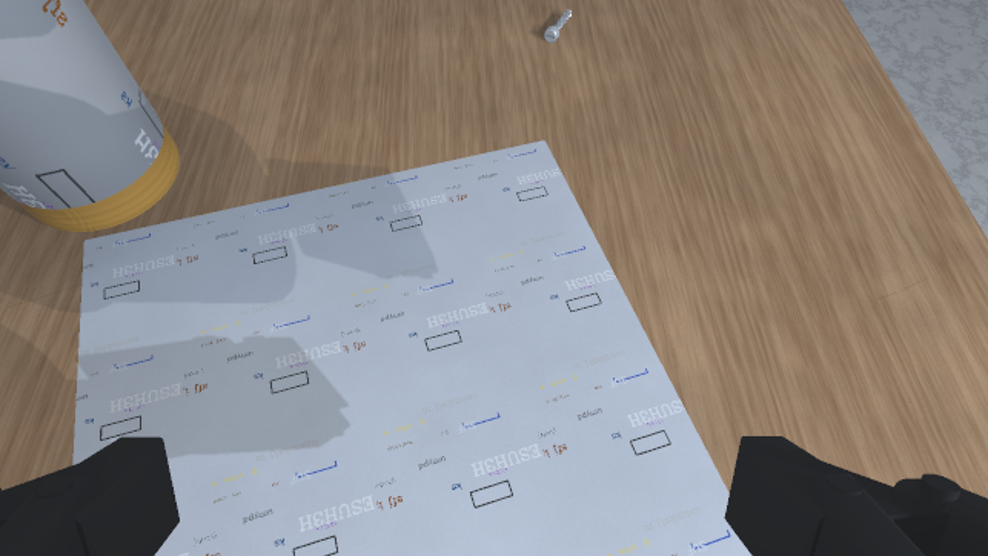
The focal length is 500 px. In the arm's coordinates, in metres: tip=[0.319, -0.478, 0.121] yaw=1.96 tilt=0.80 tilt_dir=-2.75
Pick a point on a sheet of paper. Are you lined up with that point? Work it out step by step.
Sheet of paper: at (401, 400)
Spot straight below the gripper: (455, 519)
Error right in the picture ≈ -0.019 m
Error up in the picture ≈ 0.040 m
Picture right, in the arm's axes = (cos(yaw), sin(yaw)) = (cos(1.96), sin(1.96)) = (-0.379, 0.925)
Picture up, in the arm's axes = (-sin(yaw), cos(yaw)) = (-0.925, -0.379)
Move = error right × picture right + error up × picture up = -0.019 × (-0.379, 0.925) + 0.040 × (-0.925, -0.379) = (-0.030, -0.033) m
Goal = tip + move = (0.319, -0.478) + (-0.030, -0.033) = (0.289, -0.511) m
Distance to move = √((-0.030)² + (-0.033)²) = 0.045 m
Lined up (within 0.02 m)? 0.045 ≥ 0.02, so no
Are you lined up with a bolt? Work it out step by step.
Bolt: at (555, 31)
Spot straight below the gripper: (455, 519)
Error right in the picture ≈ 0.054 m
Error up in the picture ≈ 0.246 m
Picture right, in the arm's axes = (cos(yaw), sin(yaw)) = (cos(1.96), sin(1.96)) = (-0.379, 0.925)
Picture up, in the arm's axes = (-sin(yaw), cos(yaw)) = (-0.925, -0.379)
Move = error right × picture right + error up × picture up = 0.054 × (-0.379, 0.925) + 0.246 × (-0.925, -0.379) = (-0.248, -0.043) m
Goal = tip + move = (0.319, -0.478) + (-0.248, -0.043) = (0.071, -0.521) m
Distance to move = √((-0.248)² + (-0.043)²) = 0.252 m
Lined up (within 0.02 m)? 0.252 ≥ 0.02, so no
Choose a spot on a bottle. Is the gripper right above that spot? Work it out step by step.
Bottle: at (26, 71)
Spot straight below the gripper: (455, 519)
Error right in the picture ≈ -0.137 m
Error up in the picture ≈ 0.127 m
Picture right, in the arm's axes = (cos(yaw), sin(yaw)) = (cos(1.96), sin(1.96)) = (-0.379, 0.925)
Picture up, in the arm's axes = (-sin(yaw), cos(yaw)) = (-0.925, -0.379)
Move = error right × picture right + error up × picture up = -0.137 × (-0.379, 0.925) + 0.127 × (-0.925, -0.379) = (-0.066, -0.175) m
Goal = tip + move = (0.319, -0.478) + (-0.066, -0.175) = (0.253, -0.653) m
Distance to move = √((-0.066)² + (-0.175)²) = 0.187 m
Lined up (within 0.02 m)? 0.187 ≥ 0.02, so no
